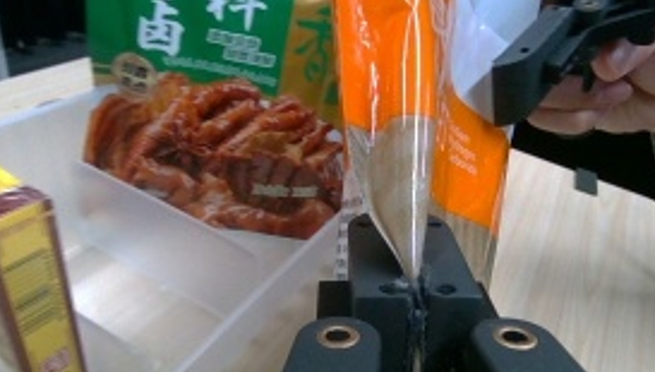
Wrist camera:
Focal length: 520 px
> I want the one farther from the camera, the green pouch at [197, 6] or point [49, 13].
point [49, 13]
